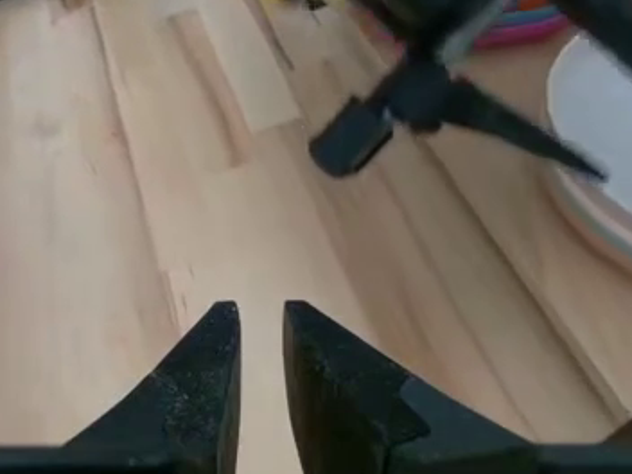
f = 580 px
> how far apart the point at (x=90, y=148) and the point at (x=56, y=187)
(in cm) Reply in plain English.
The distance separating the point at (x=90, y=148) and the point at (x=56, y=187) is roughly 4.4 cm.
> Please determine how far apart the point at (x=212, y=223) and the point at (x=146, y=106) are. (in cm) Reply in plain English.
Measured point to point, the point at (x=212, y=223) and the point at (x=146, y=106) are 13.9 cm apart.
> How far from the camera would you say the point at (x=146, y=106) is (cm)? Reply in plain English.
The estimated depth of the point at (x=146, y=106) from the camera is 47.1 cm.
